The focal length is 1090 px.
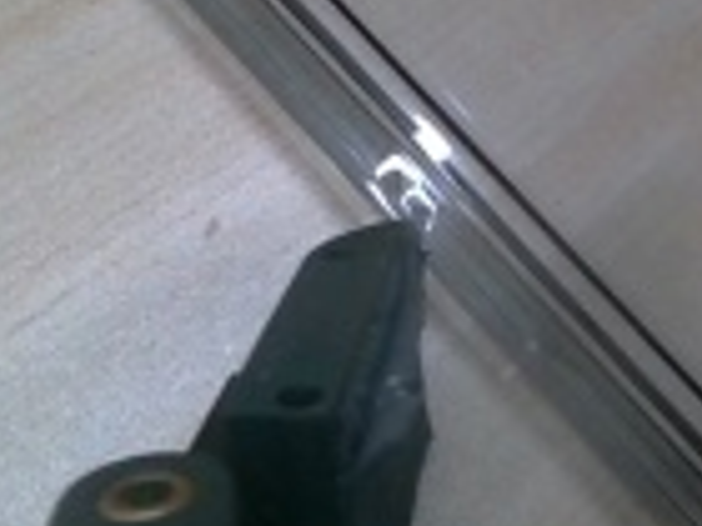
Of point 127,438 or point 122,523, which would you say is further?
point 127,438

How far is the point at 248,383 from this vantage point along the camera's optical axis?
0.247ft

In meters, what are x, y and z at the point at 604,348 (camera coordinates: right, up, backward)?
(0.028, -0.010, -0.119)

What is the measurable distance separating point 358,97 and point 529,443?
0.144ft

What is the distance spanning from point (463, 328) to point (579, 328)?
0.043ft

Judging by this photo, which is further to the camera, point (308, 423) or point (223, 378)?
point (223, 378)

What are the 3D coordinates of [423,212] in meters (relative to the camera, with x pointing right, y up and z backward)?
(0.009, 0.006, -0.123)

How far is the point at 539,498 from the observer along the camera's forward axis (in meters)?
0.112

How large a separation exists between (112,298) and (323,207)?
0.024 metres

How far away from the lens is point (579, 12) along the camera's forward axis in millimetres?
136

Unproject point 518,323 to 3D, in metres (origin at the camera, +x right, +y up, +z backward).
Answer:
(0.019, -0.007, -0.119)

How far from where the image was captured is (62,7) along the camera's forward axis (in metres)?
0.126

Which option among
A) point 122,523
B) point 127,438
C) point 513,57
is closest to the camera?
point 122,523

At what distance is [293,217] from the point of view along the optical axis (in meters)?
0.121

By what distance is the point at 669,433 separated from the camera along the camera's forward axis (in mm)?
116

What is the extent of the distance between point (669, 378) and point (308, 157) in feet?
0.155

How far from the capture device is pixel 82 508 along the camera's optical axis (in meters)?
0.068

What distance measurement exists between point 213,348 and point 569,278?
4.0 cm

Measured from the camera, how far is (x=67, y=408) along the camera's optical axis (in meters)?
0.110

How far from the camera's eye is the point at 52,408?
0.110 metres

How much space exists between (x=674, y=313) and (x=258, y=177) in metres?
0.049

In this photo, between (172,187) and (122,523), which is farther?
(172,187)

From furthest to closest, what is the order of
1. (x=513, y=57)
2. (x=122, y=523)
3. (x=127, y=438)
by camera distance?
(x=513, y=57) > (x=127, y=438) > (x=122, y=523)
